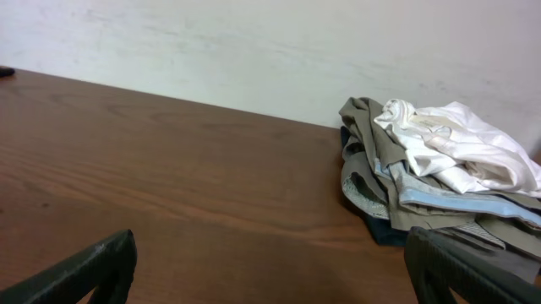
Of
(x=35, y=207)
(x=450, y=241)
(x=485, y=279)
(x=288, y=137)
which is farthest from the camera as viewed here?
(x=288, y=137)

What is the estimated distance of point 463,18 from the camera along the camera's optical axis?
48.7cm

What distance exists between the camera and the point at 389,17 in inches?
19.58

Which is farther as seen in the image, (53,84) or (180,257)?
(53,84)

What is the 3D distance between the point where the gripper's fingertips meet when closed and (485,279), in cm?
6.0

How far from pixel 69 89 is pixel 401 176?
0.65 meters

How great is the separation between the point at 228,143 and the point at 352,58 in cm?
29.4

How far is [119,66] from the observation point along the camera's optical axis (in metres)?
0.60

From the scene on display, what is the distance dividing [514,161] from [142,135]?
0.51m

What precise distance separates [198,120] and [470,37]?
537mm

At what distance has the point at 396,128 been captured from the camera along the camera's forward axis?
39.1 centimetres

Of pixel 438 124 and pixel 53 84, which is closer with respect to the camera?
pixel 438 124

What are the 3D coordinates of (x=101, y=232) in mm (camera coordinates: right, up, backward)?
(-176, -87, -288)

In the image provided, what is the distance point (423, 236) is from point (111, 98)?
2.051 feet

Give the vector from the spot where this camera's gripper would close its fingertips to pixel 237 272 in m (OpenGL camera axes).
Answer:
(-0.031, -0.088, -0.181)

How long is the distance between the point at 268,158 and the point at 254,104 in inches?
7.27

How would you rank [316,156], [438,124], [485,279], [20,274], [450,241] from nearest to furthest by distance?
[485,279], [20,274], [450,241], [438,124], [316,156]

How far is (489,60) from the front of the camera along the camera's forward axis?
0.52m

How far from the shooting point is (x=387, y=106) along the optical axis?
1.461 ft

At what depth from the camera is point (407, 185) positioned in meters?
0.31

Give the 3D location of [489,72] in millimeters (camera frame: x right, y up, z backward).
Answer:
(431, 153, -527)

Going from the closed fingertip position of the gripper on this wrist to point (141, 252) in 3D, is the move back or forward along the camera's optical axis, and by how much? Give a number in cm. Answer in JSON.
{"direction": "forward", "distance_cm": 18.2}

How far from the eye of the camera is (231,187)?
0.39 metres

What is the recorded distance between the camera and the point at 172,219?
320mm

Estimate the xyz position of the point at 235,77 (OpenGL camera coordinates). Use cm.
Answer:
(-6.9, 15.6, -58.3)

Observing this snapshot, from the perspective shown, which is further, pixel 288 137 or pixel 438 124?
pixel 288 137

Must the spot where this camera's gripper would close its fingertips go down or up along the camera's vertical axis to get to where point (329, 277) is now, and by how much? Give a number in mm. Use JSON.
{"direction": "down", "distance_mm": 99}
